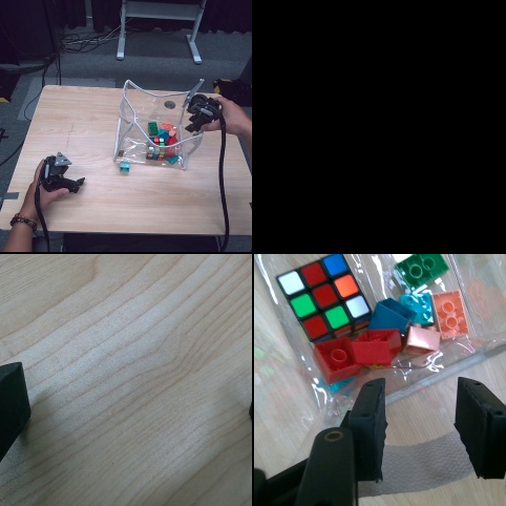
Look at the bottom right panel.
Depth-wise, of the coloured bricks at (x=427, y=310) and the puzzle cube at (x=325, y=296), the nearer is the puzzle cube.
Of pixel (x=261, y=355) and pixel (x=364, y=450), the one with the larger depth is pixel (x=261, y=355).
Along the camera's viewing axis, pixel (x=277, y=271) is 23.5cm out.
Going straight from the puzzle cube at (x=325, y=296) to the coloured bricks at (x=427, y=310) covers 10.1cm.
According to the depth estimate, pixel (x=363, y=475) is 7.5cm from the camera.
